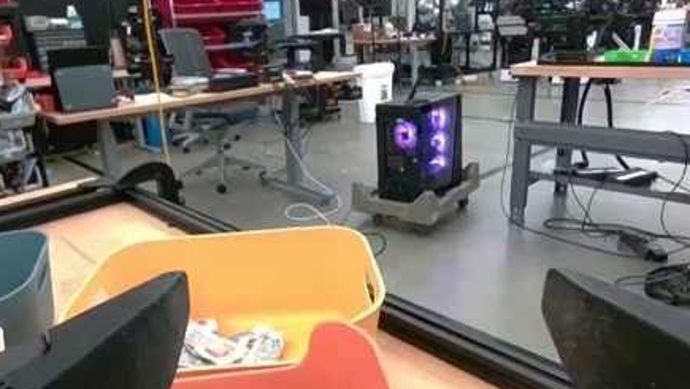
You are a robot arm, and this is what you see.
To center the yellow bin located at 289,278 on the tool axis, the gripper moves 31 mm to the left and 163 mm down.
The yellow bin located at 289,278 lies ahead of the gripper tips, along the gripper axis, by 296 mm.
